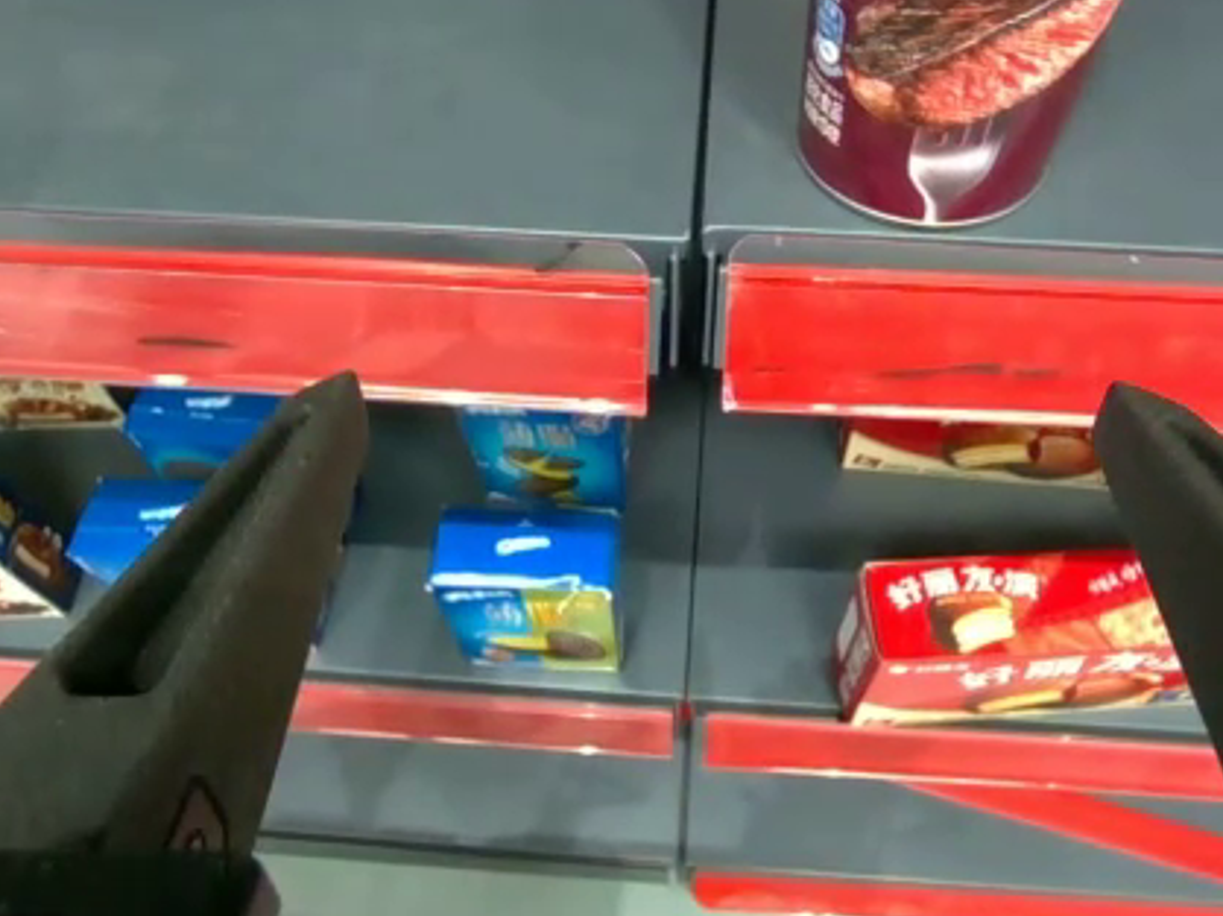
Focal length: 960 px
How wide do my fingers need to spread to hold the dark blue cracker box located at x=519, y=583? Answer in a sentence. The dark blue cracker box located at x=519, y=583 is approximately 3.6 inches in width.
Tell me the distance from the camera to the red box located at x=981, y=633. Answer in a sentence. Relative to the camera, the red box located at x=981, y=633 sits at a depth of 18.7 inches.
